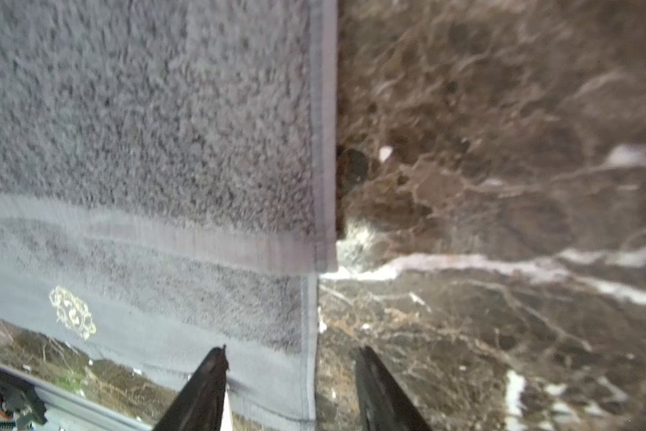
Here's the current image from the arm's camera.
Check whether the grey towel near [121, 101] sits less than 6cm away from the jaw tips.
A) No
B) Yes
-> A
